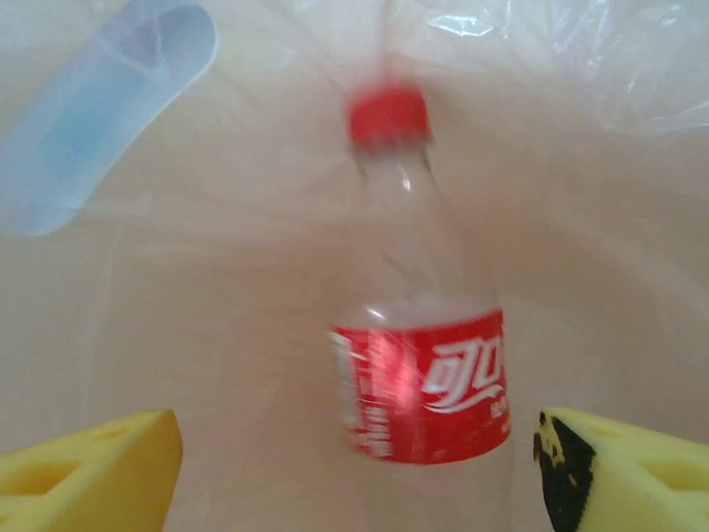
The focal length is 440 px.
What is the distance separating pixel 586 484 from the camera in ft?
0.242

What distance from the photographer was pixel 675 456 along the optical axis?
6.9 cm

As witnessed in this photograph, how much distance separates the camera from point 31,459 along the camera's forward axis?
2.76 inches

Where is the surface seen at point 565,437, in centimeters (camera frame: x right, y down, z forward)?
(4.0, 3.1, 8.0)

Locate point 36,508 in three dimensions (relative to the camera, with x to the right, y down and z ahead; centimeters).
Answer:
(-4.1, 3.2, 5.7)

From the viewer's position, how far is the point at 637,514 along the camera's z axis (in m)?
0.061

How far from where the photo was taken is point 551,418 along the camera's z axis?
0.283 feet

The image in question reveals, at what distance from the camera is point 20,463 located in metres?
0.069

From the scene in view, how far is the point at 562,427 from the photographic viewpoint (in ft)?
0.267

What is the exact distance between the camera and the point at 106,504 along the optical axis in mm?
67

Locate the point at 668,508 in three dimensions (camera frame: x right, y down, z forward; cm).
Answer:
(4.1, 3.1, 5.6)

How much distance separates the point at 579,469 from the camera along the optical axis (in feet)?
0.248
